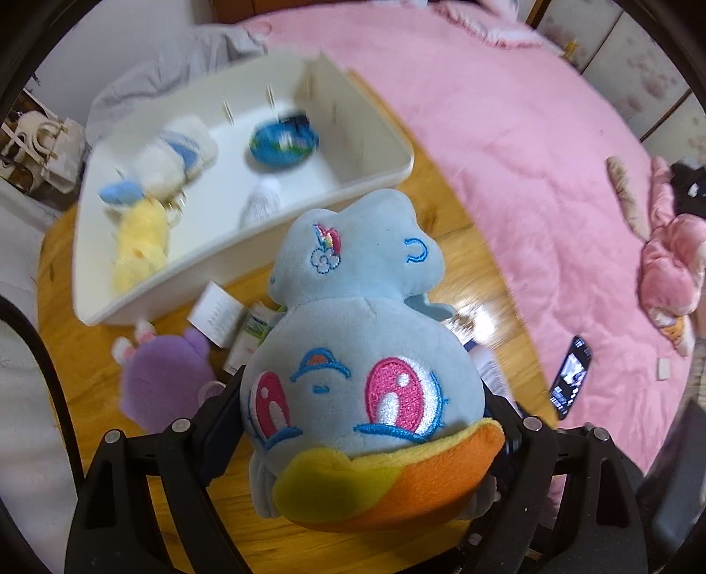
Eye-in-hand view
Which one is less deep in the scene, the purple plush at (163,384) or the spot at (266,370)? spot at (266,370)
Which is nearer in depth, the light-blue plush pony at (353,353) or the small white box at (216,318)? light-blue plush pony
Of the spot at (411,390) and the yellow plush at (137,247), which lies nearer to the camera? spot at (411,390)
Let me know how far beyond the spot at (165,485) the spot at (278,521) sits along the viewing direction. In cm, please. 12.6
the spot at (478,282) further than 30 cm from cam Nope
How much distance separates the camera from the spot at (443,208) in cm? 23.9
